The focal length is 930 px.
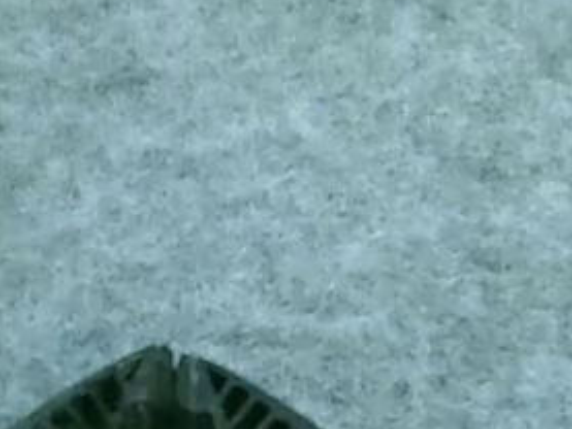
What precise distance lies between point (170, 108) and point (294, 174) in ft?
0.09

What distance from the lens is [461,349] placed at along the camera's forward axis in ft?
0.51

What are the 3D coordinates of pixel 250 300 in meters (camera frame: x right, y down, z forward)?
(-0.006, 0.015, 0.158)

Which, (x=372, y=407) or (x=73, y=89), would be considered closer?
(x=372, y=407)

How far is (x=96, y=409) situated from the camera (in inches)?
4.41

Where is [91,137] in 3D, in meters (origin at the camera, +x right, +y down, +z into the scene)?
(-0.036, -0.014, 0.170)

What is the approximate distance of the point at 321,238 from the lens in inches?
6.40

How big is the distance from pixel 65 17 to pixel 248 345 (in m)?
0.07

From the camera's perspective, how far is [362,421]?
0.499ft

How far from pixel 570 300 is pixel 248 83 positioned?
69 mm

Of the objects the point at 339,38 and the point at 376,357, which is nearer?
the point at 376,357

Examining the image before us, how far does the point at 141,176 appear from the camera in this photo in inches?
6.57

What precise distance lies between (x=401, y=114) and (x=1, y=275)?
0.08 m

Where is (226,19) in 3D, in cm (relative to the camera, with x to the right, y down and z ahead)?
(-1.2, -3.8, 17.9)

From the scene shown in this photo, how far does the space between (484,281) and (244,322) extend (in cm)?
4.1

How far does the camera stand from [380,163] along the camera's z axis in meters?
0.17

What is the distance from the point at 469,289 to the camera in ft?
0.52

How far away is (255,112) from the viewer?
17.2cm

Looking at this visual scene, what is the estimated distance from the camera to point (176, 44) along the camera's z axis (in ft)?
0.58

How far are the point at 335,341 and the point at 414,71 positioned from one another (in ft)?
0.18
